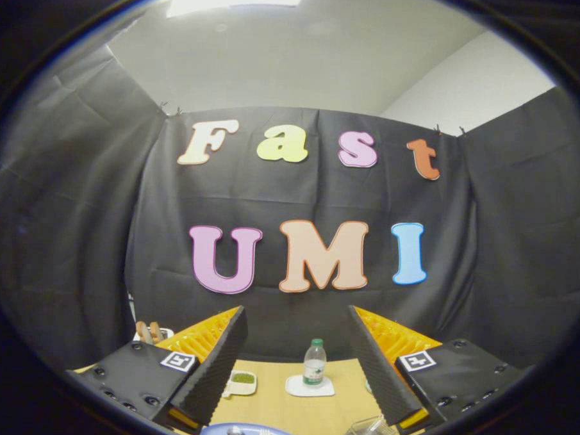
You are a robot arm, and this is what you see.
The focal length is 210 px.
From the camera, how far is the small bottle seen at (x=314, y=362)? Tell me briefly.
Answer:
The z-distance from the camera to the small bottle seen at (x=314, y=362) is 41.9 cm.
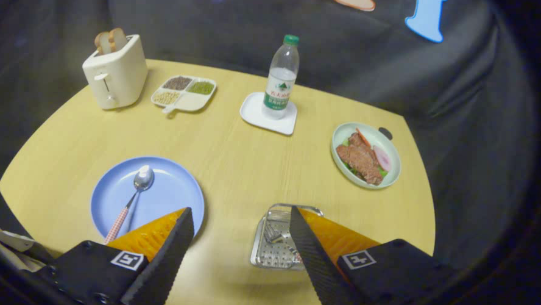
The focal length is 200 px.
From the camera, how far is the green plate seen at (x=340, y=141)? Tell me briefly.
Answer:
The z-distance from the camera to the green plate seen at (x=340, y=141) is 47.6 cm.
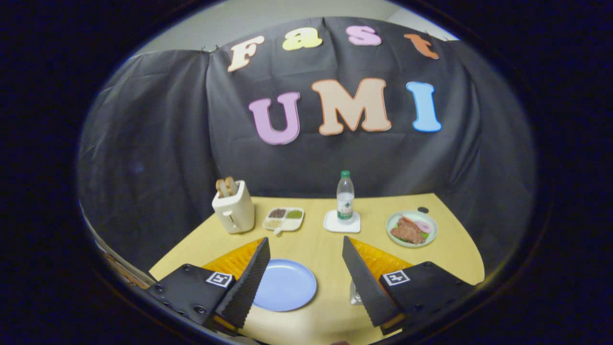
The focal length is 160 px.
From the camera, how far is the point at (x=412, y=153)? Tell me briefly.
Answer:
The z-distance from the camera to the point at (x=412, y=153) is 61.8 cm.
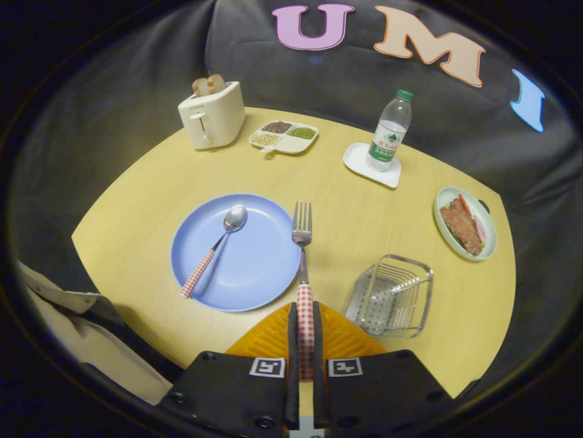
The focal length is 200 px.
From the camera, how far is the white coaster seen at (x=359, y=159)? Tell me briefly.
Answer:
The z-distance from the camera to the white coaster seen at (x=359, y=159) is 44.4 cm.
